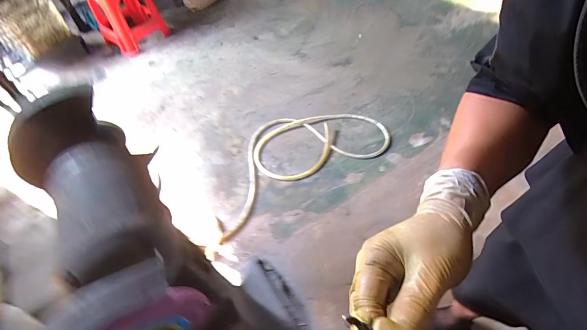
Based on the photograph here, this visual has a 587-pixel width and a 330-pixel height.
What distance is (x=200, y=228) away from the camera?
1.394 m

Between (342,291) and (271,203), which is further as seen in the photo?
(271,203)

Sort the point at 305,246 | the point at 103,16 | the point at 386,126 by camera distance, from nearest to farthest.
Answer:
the point at 305,246
the point at 386,126
the point at 103,16

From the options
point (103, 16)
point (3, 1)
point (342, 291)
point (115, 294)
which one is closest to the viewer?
point (115, 294)

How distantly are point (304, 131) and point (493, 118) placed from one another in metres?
1.354

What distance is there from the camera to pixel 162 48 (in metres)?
2.155

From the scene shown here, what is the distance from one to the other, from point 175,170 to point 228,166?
28.0cm

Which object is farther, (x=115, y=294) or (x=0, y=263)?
(x=0, y=263)

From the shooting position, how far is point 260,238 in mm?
1354

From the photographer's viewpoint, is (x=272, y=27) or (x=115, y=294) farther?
(x=272, y=27)

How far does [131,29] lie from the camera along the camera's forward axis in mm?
2127

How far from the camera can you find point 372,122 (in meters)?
1.700

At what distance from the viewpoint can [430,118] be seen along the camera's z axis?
1.736m

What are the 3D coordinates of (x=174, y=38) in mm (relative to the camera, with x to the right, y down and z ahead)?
(-823, -873, 2264)

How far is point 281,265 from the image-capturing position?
1.268 metres

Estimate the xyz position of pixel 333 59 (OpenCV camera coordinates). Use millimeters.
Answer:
(262, -686, 2118)

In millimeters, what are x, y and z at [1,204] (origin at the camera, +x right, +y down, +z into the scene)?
(-1430, 193, 1604)

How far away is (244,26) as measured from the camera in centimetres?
238.7

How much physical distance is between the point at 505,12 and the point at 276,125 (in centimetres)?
142.2

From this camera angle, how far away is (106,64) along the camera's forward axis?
2182 mm

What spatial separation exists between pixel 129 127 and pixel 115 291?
192.9 cm

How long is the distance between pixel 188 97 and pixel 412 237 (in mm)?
1871

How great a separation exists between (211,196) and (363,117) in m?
0.879
